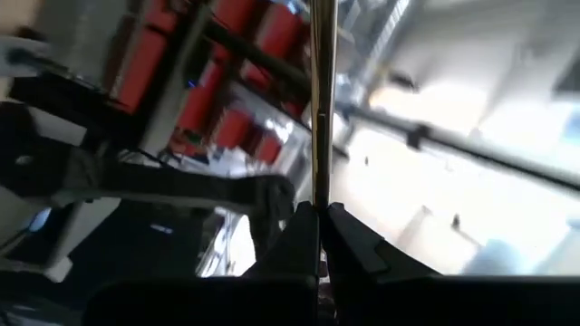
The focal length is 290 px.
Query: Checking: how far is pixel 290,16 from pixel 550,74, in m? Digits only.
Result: 1.99
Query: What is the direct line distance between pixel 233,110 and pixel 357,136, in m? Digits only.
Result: 2.26
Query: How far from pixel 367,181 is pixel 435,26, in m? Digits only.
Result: 1.97
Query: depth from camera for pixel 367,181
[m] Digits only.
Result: 3.63
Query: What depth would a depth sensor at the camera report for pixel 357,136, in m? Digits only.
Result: 3.86
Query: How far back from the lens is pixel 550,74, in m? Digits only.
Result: 2.18
